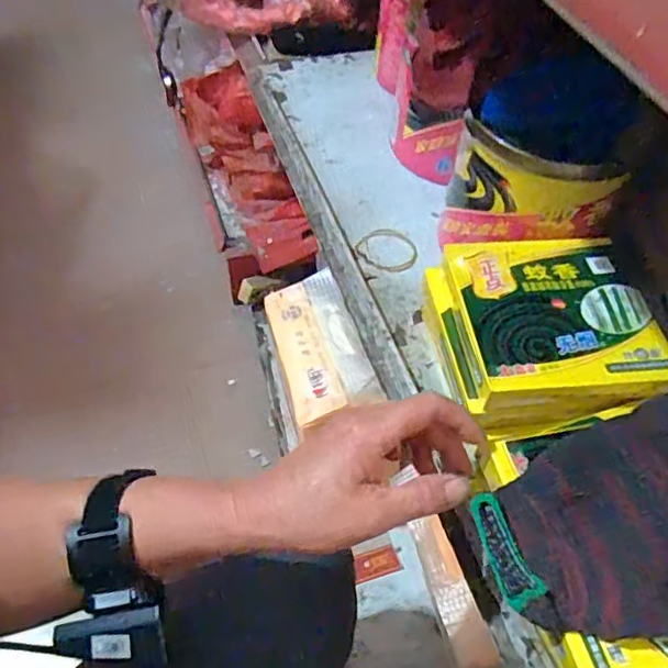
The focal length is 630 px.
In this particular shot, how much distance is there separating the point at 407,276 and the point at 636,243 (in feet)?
0.627

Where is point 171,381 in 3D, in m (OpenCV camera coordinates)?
(-0.270, 0.080, 1.042)

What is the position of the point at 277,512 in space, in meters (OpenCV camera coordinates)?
(-0.030, 0.096, 0.336)

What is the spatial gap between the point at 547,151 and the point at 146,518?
1.237ft

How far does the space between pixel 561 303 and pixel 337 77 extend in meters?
0.454

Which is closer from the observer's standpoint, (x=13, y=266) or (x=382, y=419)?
(x=382, y=419)

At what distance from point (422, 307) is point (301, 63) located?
407 mm

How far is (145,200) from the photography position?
1.172 m

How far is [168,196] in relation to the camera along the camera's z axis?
3.801ft

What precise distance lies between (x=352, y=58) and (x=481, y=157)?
37.5 cm

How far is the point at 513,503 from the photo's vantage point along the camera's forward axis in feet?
1.181

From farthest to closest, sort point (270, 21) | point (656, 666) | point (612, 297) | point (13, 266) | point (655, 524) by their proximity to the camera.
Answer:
point (13, 266) > point (270, 21) > point (612, 297) > point (655, 524) > point (656, 666)

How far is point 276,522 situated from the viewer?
33.5cm

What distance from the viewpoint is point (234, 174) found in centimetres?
104.3

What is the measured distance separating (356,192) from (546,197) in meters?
0.208

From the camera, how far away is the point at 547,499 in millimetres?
360

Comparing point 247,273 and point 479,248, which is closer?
point 479,248

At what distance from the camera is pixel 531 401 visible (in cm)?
43.1

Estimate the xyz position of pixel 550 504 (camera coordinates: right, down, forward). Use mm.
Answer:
(124, 98, 359)

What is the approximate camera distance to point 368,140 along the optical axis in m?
0.686

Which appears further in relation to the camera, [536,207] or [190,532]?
[536,207]

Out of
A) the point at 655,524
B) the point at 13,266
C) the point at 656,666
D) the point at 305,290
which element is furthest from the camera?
the point at 13,266

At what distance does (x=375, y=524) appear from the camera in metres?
0.336
